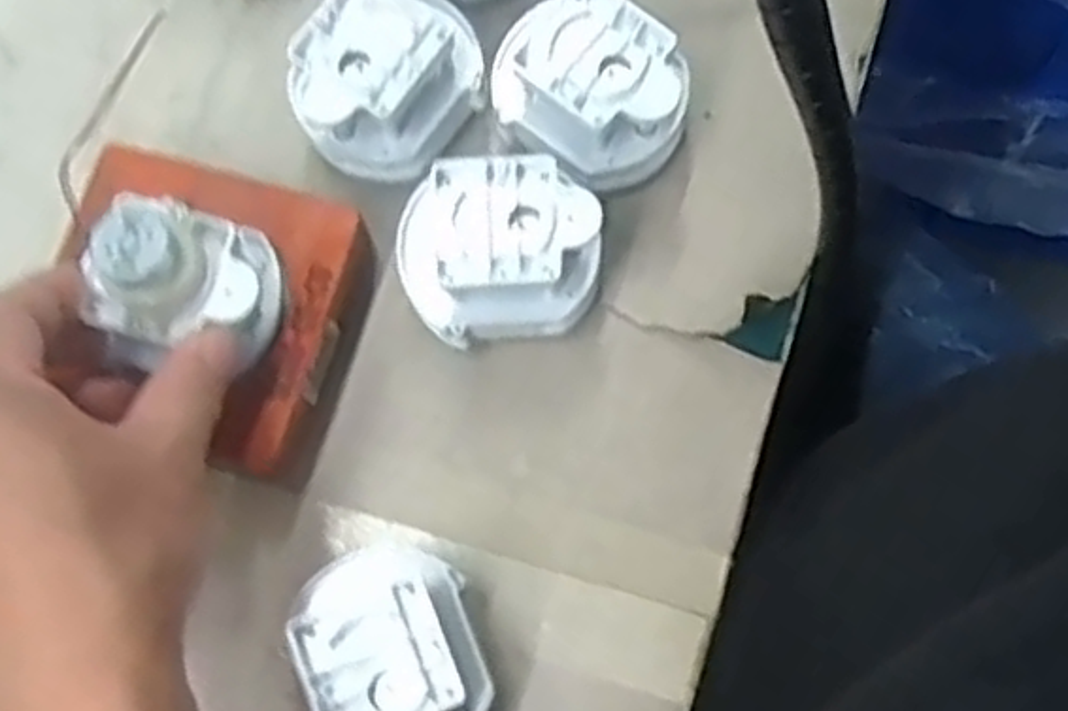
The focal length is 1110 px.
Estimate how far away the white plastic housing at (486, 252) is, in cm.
39.5
